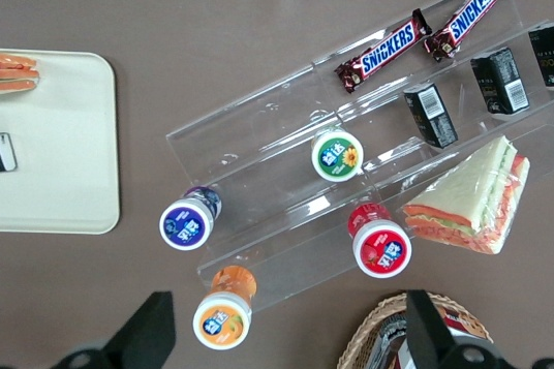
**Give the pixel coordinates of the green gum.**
<337, 154>

